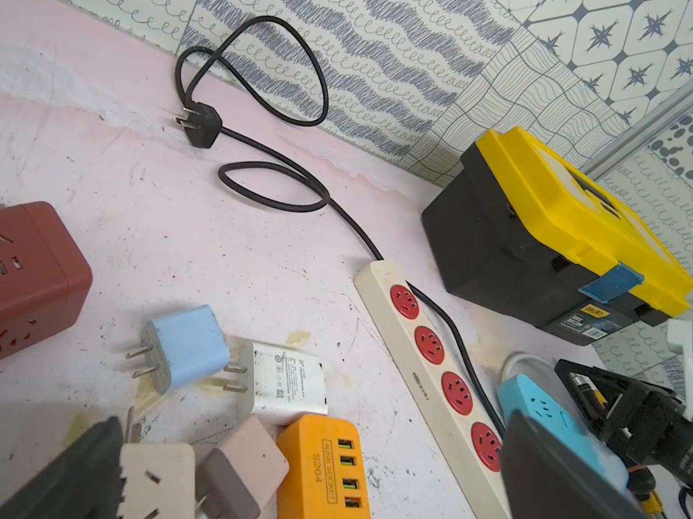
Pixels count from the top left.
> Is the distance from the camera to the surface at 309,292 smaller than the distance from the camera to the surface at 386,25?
yes
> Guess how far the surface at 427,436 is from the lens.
Looks like 381 mm.
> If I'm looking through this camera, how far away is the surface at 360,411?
346 mm from the camera.
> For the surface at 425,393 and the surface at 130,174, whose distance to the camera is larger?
The surface at 425,393, by depth.
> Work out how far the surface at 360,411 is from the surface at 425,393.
Close to 74 mm.
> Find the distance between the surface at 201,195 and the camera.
It's 365 mm away.
